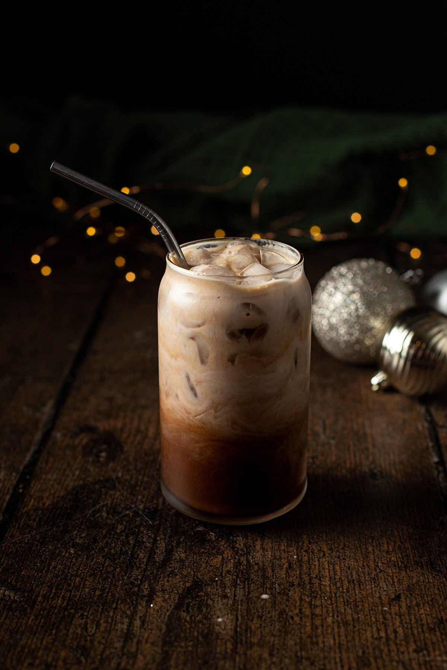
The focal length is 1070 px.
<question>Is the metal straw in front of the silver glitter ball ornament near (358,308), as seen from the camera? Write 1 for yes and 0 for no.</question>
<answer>1</answer>
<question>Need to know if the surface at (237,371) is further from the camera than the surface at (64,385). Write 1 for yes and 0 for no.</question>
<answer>0</answer>
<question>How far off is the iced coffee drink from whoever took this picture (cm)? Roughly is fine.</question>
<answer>49 centimeters.</answer>
